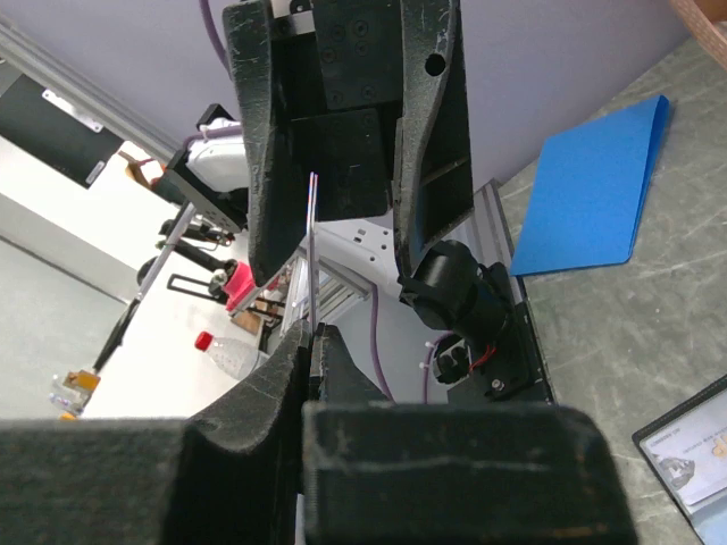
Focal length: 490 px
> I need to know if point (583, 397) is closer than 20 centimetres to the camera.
no
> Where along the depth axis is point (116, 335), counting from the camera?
I'd estimate 299.5 centimetres.
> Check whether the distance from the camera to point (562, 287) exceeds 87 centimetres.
no
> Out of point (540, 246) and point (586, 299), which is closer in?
I'd say point (586, 299).
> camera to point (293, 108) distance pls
The camera is 21.9 centimetres from point (293, 108).
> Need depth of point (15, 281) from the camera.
The camera is 290.0 centimetres from point (15, 281).
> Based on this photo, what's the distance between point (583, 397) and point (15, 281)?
I'd say 338.1 centimetres.
